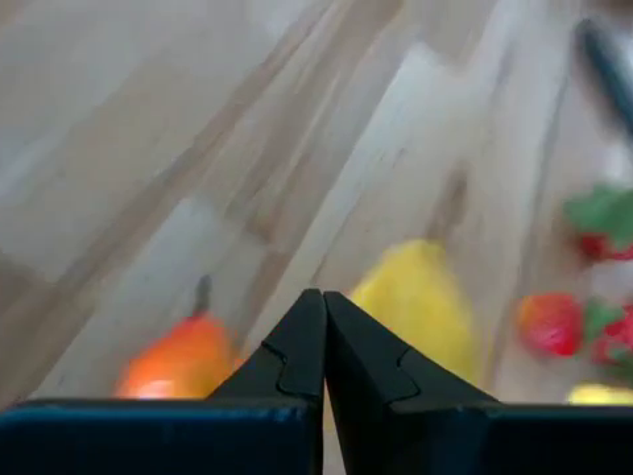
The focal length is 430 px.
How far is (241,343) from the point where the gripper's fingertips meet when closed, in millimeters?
39

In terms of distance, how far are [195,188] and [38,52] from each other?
0.073m

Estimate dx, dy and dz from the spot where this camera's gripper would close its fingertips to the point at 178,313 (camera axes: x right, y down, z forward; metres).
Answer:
(-0.044, 0.004, 0.022)

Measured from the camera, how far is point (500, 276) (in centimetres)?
19.3

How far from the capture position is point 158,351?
111 mm

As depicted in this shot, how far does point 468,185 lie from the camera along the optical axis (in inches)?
8.05

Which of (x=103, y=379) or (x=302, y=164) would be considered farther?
(x=302, y=164)

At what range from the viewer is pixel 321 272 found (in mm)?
157

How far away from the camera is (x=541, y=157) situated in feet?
0.768

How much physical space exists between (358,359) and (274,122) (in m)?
0.124

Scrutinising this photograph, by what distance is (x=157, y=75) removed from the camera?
158mm

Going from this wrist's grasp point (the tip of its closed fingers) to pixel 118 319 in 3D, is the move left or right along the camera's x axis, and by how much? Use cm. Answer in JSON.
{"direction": "left", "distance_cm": 6.0}

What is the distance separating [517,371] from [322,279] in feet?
0.297

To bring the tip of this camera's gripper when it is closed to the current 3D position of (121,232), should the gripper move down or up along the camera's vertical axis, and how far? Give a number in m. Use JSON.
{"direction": "up", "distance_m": 0.022}

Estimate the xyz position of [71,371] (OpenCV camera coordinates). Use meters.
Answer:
(-0.069, 0.038, 0.114)

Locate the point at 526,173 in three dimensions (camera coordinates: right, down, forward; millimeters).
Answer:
(106, -32, 225)

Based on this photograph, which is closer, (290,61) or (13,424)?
(13,424)

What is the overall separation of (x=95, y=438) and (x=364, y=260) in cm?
13.9

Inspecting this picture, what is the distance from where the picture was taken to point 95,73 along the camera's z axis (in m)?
0.148

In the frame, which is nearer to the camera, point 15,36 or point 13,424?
point 13,424

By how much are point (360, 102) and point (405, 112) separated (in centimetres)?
2.4

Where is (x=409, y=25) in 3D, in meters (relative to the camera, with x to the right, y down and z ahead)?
(0.048, -0.111, 0.229)

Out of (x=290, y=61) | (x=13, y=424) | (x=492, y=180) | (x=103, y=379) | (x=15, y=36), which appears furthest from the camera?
(x=492, y=180)

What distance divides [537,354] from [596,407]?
0.167 m

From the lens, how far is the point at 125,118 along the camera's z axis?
0.481 feet

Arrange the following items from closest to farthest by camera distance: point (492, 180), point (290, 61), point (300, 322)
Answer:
1. point (300, 322)
2. point (290, 61)
3. point (492, 180)

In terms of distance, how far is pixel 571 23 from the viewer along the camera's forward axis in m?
0.298
